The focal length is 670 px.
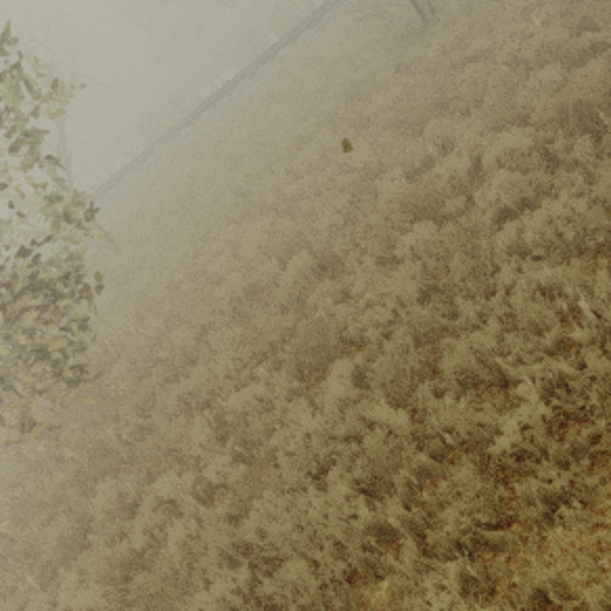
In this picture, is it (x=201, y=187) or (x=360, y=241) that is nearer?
(x=360, y=241)

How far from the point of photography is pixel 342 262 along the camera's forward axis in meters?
10.3

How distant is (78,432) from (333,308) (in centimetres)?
504

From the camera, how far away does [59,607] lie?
286 inches

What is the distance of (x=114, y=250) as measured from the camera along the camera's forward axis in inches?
742

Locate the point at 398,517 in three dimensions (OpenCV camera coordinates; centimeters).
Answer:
(68, 168, 568)

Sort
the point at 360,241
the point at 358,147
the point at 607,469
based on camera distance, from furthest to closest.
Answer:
the point at 358,147
the point at 360,241
the point at 607,469

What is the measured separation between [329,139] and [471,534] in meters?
10.2

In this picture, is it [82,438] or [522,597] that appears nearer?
[522,597]

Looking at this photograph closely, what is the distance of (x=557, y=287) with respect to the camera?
692 centimetres

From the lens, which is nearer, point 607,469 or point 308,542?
point 607,469

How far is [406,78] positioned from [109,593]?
10.9 metres

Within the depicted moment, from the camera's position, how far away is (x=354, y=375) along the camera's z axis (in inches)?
303

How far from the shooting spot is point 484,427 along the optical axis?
5.76 metres

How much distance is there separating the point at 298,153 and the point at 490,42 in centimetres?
434

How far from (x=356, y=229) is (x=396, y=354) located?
331cm

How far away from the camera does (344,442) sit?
654cm

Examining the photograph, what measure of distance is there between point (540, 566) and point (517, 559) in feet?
1.05

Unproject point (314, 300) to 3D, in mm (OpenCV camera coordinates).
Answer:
(57, -89, 9485)

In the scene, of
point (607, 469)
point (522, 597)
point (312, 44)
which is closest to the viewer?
point (522, 597)

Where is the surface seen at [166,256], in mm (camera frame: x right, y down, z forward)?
(-3341, -1173, 15436)

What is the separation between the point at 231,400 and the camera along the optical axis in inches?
318

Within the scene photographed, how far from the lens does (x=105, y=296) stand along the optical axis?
612 inches
